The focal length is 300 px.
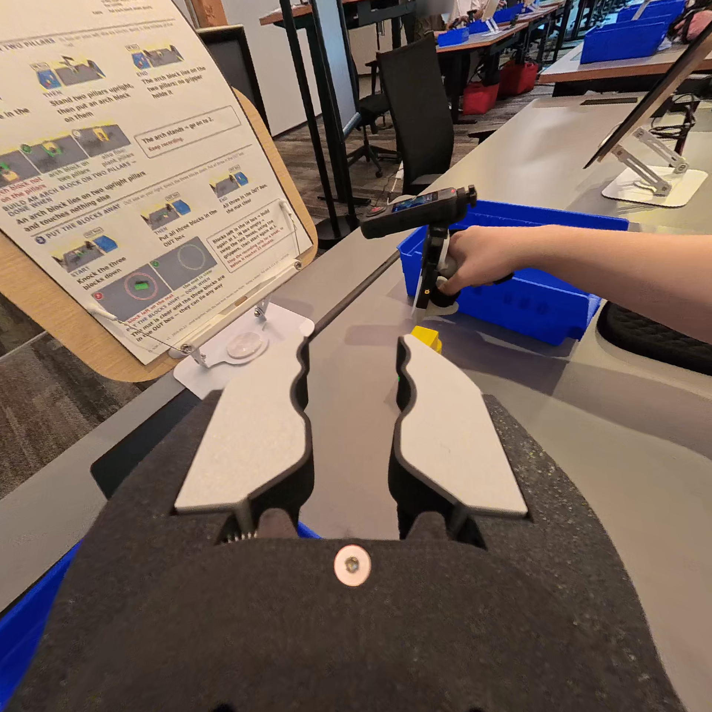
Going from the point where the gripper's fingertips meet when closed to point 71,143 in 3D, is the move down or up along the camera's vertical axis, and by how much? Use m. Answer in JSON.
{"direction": "up", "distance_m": 0.191}

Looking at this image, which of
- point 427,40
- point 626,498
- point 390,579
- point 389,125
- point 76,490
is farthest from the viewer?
point 389,125

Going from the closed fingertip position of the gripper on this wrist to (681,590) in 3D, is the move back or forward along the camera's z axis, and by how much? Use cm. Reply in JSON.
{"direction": "forward", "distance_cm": 11.0}

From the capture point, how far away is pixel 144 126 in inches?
12.37

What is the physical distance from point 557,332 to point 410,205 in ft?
0.900

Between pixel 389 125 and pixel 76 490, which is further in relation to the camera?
pixel 389 125

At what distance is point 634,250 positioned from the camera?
279 mm

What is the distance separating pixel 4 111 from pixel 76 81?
0.068 m

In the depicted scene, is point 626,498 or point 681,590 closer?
point 681,590

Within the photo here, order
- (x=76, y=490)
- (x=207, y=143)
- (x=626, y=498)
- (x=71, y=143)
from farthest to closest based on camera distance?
(x=76, y=490) → (x=207, y=143) → (x=626, y=498) → (x=71, y=143)

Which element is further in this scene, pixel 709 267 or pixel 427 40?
pixel 427 40

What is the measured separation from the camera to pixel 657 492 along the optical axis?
304mm

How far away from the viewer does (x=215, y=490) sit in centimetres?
6.4

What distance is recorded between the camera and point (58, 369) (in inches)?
69.46

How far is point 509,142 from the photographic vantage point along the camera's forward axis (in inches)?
44.66

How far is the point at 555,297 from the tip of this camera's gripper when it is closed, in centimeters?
35.8

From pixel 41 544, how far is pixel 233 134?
0.555m

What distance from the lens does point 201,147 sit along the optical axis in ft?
1.150

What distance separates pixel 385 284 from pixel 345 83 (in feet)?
2.259

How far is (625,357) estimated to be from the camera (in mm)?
413

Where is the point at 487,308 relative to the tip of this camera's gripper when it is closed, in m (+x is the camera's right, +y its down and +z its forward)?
(0.208, -0.067, 0.327)

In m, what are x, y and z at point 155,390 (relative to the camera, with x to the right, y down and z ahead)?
(-0.342, 0.058, 0.508)

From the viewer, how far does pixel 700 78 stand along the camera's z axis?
1.089 metres

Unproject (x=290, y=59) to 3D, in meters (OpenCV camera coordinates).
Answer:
(-0.976, -4.389, 4.427)

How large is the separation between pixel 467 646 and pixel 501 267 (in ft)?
1.174

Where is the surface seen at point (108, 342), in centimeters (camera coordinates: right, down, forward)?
(-26.0, -1.5, 31.4)

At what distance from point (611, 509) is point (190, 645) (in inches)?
15.68
